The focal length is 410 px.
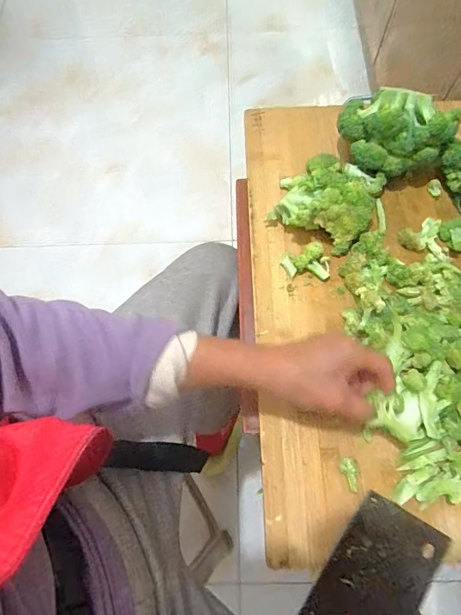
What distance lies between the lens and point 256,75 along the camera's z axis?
1323mm

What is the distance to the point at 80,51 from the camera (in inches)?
53.86

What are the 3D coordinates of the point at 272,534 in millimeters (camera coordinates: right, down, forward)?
(43, 229, 415)

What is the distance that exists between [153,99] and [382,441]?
4.026ft

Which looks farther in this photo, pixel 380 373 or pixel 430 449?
pixel 430 449

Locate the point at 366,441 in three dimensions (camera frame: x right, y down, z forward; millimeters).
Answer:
(146, 144, 443)

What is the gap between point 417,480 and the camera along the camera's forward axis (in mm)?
423

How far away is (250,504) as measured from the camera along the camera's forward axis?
2.971 feet

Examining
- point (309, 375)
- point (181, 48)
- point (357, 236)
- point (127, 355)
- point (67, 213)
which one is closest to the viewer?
point (127, 355)

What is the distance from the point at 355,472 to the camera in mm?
422

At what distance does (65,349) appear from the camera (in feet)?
1.00

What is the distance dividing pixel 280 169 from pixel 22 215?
2.976 feet

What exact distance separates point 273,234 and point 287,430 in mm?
244

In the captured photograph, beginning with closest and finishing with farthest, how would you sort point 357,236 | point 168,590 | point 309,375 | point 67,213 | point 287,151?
point 309,375
point 168,590
point 357,236
point 287,151
point 67,213

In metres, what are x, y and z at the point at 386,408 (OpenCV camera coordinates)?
(0.151, 0.098, 0.398)

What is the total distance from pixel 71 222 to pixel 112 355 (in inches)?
36.97

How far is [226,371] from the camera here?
352 mm

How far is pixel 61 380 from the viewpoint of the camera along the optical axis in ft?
1.01

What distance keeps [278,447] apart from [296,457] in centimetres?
2.1

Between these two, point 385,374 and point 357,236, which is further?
point 357,236

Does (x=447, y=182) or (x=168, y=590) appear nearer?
(x=168, y=590)

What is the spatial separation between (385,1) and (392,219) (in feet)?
3.50

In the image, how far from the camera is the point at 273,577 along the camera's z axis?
2.736ft
